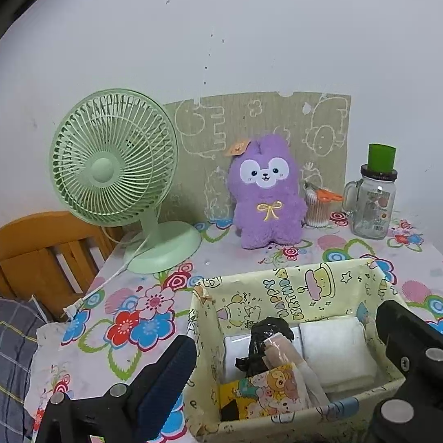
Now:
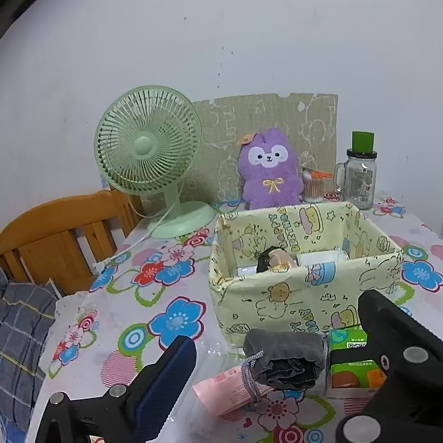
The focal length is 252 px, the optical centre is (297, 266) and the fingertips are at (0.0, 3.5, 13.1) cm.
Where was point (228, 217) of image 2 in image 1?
[208, 284]
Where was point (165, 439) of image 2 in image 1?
out of view
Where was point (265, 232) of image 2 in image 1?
[259, 300]
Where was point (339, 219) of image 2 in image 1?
[356, 280]
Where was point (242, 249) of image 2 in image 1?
[229, 319]
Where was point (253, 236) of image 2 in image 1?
[244, 306]
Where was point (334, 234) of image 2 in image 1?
[348, 298]
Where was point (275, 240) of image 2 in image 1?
[273, 309]
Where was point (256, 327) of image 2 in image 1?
out of view
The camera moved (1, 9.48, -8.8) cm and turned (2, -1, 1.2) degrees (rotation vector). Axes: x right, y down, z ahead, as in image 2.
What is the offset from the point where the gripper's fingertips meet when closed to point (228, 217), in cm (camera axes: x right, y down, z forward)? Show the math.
In image 1: (208, 284)
Lens distortion: small
Corrected for the turn = (208, 284) rotated by (-2, 1, -1.2) degrees = (213, 295)
Disparity in y = 295 - 217 = 78 px
Pixels from centre = 295 - 266 = 29 px
Depth = (focal length * move down - pixels from centre * move ahead) / disparity = (252 * 9.48 - 29 * (-8.8)) / 78 = (2388.96 - (-255.2)) / 78 = 2644.16 / 78 = 33.9 cm
Right of the camera ~ -9.7 cm
Down from the camera ~ -6.8 cm
From the fingertips = (right, down, depth) - fingertips = (-9.7, -6.8, 33.9) - (0.0, 3.5, 13.1) = (-9.7, -10.3, 20.8) cm
Would closing now pinch that exact spot? no
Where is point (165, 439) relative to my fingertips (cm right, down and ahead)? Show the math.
In image 1: out of view, so can't triangulate
Depth by eye ~ 17.2 cm
Right of the camera ~ -12.6 cm
Down from the camera ~ 16.4 cm
From the fingertips = (right, down, depth) - fingertips = (-12.6, 16.4, 17.2) - (0.0, 3.5, 13.1) = (-12.6, 12.9, 4.1) cm
Would closing now pinch that exact spot? no
